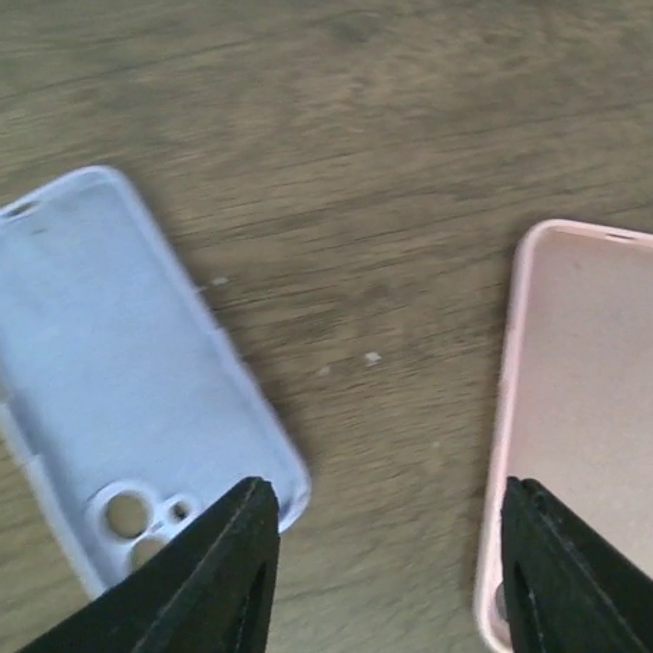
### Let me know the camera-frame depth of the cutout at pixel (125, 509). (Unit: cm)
18.5

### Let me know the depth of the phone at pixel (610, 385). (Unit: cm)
20.3

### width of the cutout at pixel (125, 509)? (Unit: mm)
15

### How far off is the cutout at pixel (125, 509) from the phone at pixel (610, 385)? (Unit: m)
0.178

